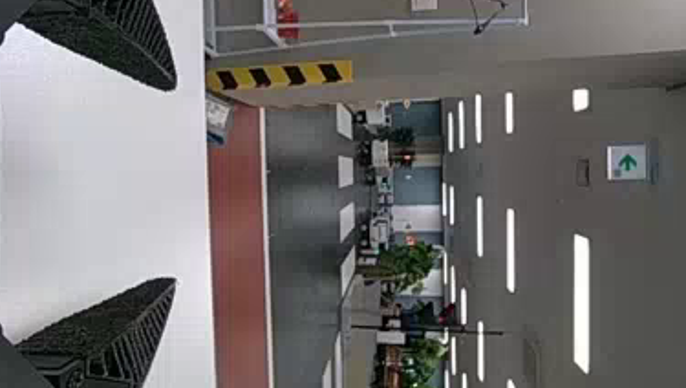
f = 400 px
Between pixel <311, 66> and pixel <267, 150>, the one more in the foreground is pixel <311, 66>.
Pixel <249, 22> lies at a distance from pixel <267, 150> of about 4.4ft.
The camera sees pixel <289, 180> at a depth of 12.6ft.
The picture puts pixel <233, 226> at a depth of 8.7ft.
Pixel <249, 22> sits 6.6ft from the camera.
